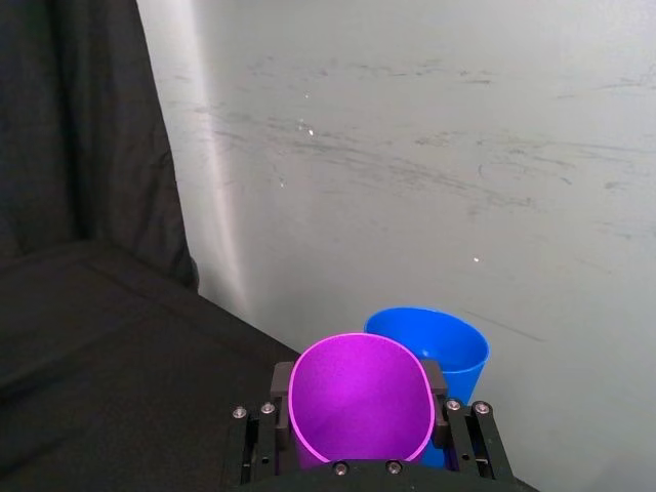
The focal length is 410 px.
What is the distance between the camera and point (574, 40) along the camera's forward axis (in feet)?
1.356

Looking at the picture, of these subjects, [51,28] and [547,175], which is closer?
[547,175]

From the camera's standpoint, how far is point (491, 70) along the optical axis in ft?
1.562

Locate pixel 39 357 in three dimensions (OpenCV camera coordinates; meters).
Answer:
(-0.331, 0.127, 0.460)

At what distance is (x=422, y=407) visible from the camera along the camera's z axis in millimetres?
150

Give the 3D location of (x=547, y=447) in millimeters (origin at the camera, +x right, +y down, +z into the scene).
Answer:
(334, 304, 605)

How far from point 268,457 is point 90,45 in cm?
82.7

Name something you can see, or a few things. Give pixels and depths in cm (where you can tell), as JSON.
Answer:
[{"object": "blue cup", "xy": [443, 338]}, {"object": "purple cup", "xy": [359, 404], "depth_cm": 16.7}]

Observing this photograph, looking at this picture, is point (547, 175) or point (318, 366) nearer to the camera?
point (318, 366)

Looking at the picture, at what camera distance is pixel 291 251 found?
0.862 meters

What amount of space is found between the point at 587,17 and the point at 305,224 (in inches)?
21.02

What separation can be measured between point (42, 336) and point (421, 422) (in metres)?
0.521

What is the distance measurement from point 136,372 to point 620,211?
0.558 m

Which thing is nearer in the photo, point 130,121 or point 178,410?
point 178,410

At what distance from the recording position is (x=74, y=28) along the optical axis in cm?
68.8

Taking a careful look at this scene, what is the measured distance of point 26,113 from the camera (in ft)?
2.087

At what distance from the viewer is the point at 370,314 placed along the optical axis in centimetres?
76.5

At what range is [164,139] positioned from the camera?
0.790 metres
